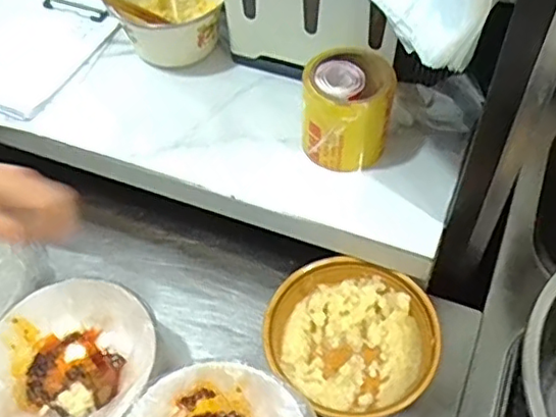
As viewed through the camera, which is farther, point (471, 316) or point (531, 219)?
point (531, 219)

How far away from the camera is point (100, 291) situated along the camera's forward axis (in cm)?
67.8

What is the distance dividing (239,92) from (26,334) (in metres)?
0.38

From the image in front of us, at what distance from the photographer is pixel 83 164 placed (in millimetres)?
768

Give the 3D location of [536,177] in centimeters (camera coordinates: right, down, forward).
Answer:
(33.4, -4.0, 82.1)

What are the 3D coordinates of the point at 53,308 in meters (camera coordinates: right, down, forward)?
(-0.239, 0.106, 0.681)

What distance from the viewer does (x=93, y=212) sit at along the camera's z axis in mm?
822

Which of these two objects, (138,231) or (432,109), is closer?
(432,109)

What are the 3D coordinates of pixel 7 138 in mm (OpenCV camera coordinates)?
(-333, -87, 789)

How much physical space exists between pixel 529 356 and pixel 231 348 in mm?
313

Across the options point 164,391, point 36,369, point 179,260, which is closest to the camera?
point 164,391

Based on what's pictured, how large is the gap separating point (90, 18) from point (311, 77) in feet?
1.28

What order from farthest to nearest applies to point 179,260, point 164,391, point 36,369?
point 179,260, point 36,369, point 164,391

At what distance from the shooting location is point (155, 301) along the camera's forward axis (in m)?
0.74

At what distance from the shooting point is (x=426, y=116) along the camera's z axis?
0.72m

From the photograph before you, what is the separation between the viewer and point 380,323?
69.1 centimetres

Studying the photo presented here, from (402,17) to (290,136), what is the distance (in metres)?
0.27

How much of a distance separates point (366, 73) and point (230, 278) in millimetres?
287

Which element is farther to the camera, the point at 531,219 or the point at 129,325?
the point at 531,219

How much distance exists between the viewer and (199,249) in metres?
0.80

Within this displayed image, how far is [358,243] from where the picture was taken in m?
0.67

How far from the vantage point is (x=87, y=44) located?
0.86m

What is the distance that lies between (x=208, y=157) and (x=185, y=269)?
140 mm
